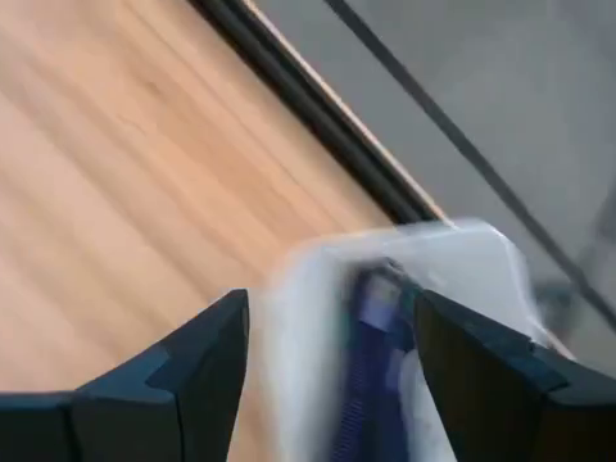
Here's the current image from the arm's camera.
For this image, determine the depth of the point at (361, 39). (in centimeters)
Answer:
Its depth is about 155.0 centimeters.
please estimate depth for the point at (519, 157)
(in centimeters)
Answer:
Estimated at 174.3 centimeters.
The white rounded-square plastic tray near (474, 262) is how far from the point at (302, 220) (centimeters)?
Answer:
Approximately 11.1 centimeters.
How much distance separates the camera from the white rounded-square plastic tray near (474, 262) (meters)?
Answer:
Roughly 0.246 meters from the viewpoint.
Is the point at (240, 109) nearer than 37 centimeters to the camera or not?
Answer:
yes
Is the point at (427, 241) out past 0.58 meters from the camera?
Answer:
no
